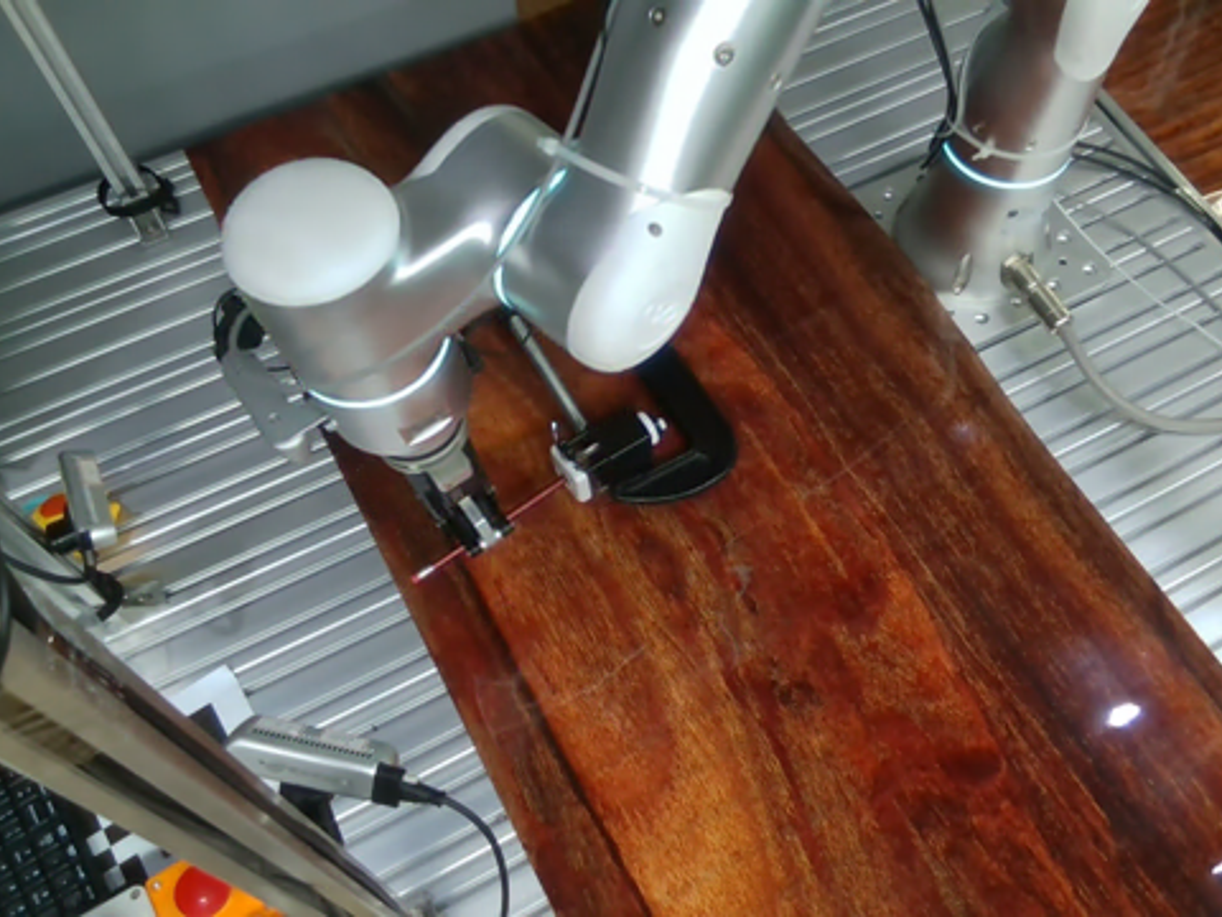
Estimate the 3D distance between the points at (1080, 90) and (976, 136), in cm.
9.8
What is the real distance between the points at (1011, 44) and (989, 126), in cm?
8.3
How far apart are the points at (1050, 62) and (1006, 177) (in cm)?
13.5
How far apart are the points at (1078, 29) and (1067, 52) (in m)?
0.032
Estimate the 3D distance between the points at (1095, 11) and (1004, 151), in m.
0.174
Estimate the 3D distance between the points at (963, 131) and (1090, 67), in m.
0.129
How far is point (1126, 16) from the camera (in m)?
0.924
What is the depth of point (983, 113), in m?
1.022
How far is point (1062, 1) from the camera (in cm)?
88.6
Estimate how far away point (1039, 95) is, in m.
0.981
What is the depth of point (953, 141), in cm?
107.8
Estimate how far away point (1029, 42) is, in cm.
94.4
